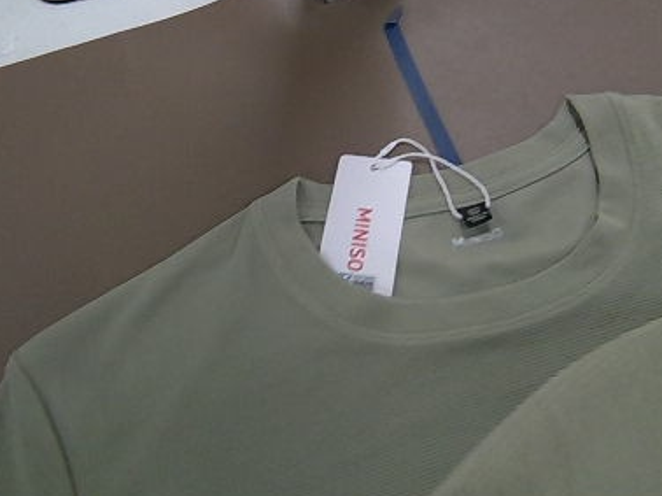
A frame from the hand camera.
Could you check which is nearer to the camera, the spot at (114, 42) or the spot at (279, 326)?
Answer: the spot at (279, 326)
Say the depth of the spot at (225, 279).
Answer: 42.4 cm
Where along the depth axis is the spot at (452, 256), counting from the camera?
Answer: 42.0 cm
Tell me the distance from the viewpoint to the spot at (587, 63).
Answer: 46.7 cm
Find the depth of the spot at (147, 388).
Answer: 40.2 cm
